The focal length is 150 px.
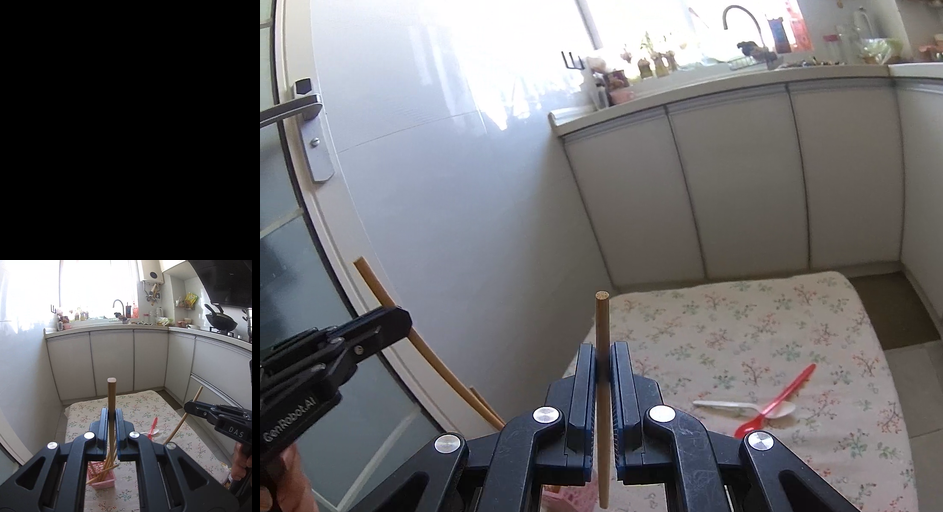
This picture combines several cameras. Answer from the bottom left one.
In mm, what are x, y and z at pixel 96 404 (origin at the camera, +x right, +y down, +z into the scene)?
(-167, 106, 676)

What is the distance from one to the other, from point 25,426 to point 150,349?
114.0 centimetres

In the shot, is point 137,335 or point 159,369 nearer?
point 137,335

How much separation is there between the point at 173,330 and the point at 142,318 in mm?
636

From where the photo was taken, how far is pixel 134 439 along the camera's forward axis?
2.62 inches

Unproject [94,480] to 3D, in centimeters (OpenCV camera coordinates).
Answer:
(-7.1, 25.0, 23.4)

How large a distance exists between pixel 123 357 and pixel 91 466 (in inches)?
36.26

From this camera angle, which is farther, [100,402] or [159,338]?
[159,338]

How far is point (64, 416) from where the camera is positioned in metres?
0.979

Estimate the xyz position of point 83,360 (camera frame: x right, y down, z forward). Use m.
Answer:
(-0.357, -0.218, 0.958)

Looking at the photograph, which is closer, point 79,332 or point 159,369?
point 79,332

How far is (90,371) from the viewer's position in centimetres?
101.8

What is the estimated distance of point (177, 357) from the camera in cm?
103.4

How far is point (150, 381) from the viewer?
4.142ft

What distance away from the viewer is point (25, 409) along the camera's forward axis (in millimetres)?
437

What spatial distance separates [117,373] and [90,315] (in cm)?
86.6

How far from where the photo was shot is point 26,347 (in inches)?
18.60

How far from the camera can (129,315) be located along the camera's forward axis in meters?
1.371

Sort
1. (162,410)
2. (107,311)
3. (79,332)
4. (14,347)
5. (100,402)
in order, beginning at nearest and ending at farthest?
(14,347) < (162,410) < (100,402) < (79,332) < (107,311)

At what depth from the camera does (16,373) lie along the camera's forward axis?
1.266ft

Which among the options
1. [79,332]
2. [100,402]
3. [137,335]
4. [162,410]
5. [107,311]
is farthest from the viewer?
[107,311]

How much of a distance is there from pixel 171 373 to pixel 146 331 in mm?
488

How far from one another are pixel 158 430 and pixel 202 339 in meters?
0.703
